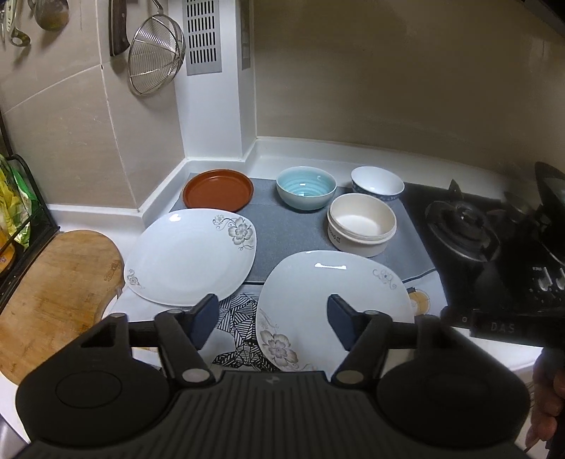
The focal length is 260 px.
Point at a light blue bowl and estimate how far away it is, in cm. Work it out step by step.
Position in the image: (305, 187)
Edges: (276, 188), (336, 188)
Span in the image = 336 − 276 = 60 px
True span ≈ 12.2 cm
Distance = focal length × true span ÷ span in the image = 260 × 12.2 ÷ 60 = 52.9 cm
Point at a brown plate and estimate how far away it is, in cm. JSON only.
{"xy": [218, 189], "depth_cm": 55.8}
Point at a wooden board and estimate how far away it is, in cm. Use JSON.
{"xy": [53, 289], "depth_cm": 33.9}
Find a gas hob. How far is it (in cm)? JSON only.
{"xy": [462, 226], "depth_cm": 43.2}
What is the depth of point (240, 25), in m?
0.410
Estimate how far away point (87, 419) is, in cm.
3.5
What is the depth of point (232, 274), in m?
0.392
